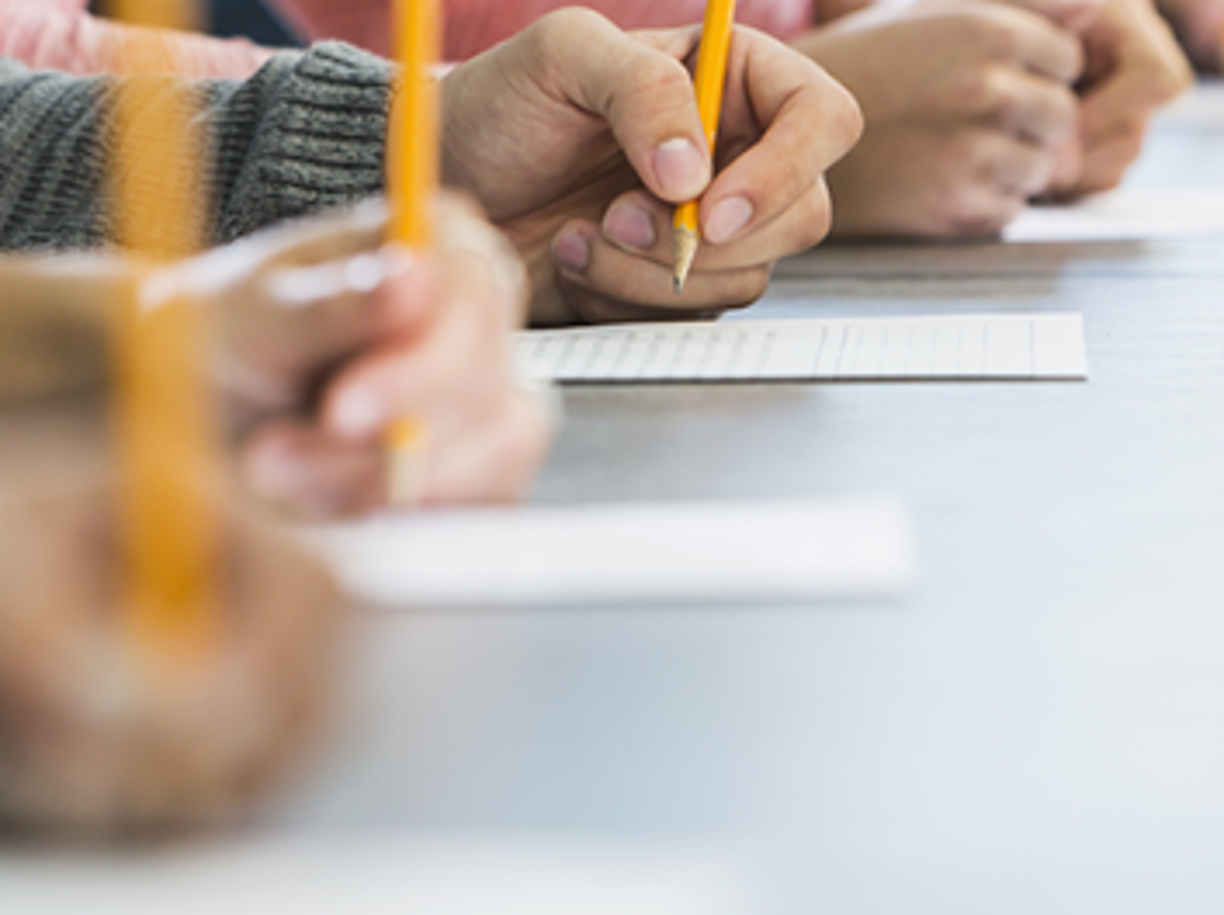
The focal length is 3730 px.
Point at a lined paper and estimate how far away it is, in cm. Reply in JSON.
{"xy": [625, 556], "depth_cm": 96.5}
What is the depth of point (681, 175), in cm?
123.9
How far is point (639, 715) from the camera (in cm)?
86.6
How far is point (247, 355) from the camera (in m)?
0.94
